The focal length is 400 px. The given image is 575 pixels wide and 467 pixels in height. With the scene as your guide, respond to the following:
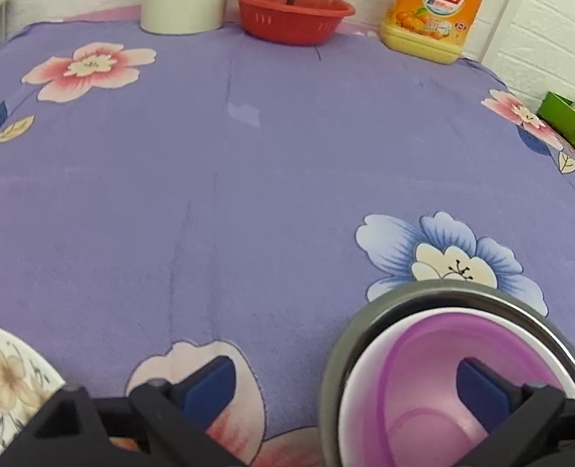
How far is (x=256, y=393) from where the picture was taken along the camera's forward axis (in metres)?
0.172

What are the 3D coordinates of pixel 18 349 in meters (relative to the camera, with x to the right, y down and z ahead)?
(-0.109, 0.042, 0.125)

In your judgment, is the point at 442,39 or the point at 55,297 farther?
the point at 442,39

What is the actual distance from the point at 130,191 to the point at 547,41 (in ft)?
2.892

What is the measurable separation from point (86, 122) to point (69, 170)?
0.224 ft

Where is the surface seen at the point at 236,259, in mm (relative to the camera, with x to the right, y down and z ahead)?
(-29, 15, 227)

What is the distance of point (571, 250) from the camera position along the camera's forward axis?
0.947 feet

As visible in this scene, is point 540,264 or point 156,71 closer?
point 540,264

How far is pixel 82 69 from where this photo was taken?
0.382 metres

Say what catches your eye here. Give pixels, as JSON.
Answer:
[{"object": "purple bowl", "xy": [425, 381]}, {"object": "steel bowl", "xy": [547, 322]}]

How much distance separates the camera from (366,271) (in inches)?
9.21

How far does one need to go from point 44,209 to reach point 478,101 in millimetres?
534

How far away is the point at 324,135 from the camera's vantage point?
13.35 inches

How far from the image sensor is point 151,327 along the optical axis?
187 mm

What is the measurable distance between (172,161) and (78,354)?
0.521 ft

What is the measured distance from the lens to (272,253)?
0.233m

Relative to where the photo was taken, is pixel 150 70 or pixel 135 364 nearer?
pixel 135 364

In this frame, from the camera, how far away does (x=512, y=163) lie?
377mm
